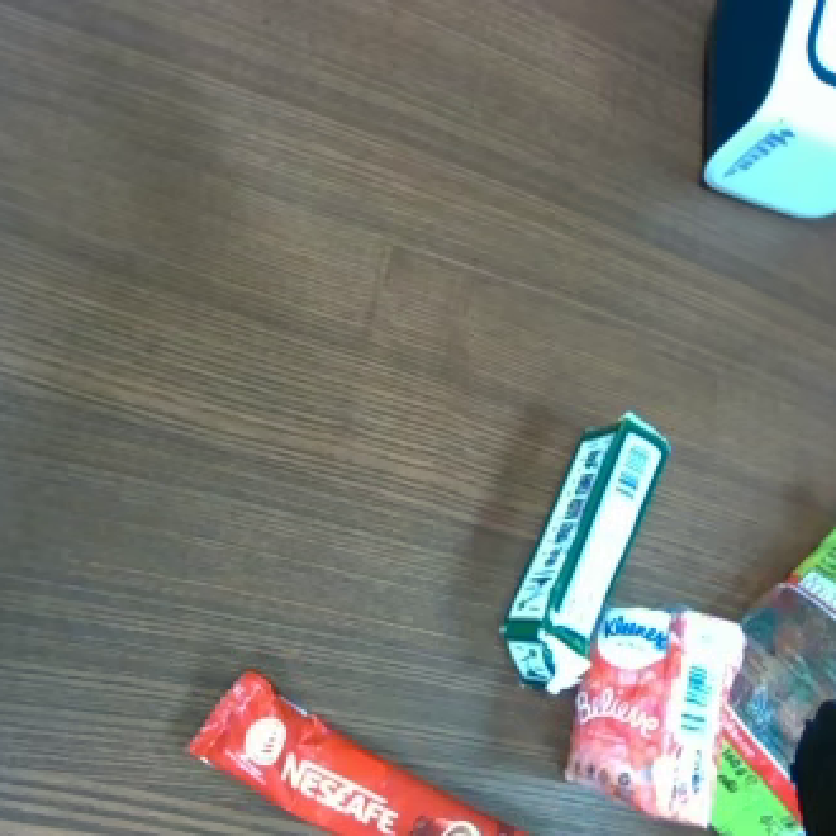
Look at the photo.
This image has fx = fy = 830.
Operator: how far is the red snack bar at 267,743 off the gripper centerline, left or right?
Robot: 0.042m left
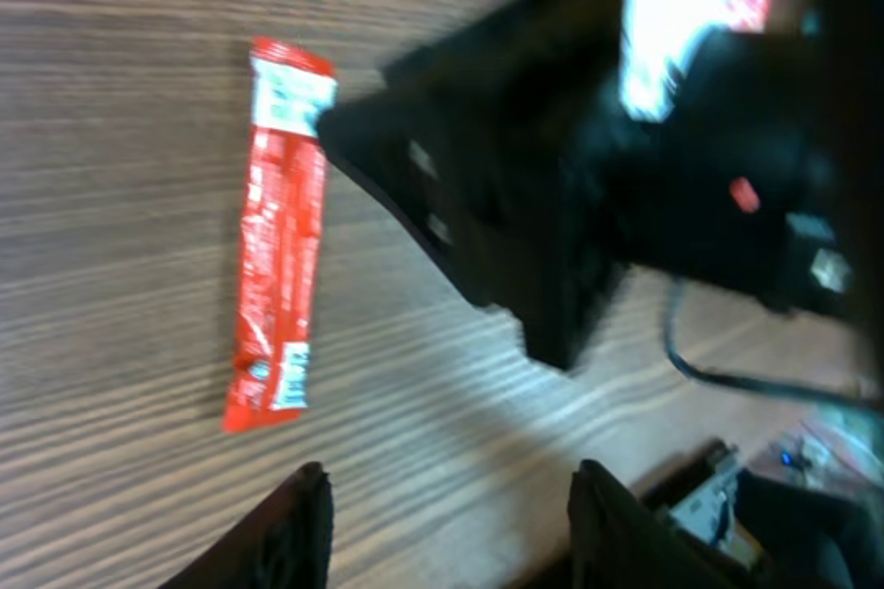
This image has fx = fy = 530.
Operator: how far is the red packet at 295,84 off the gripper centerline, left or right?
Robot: 0.060m left
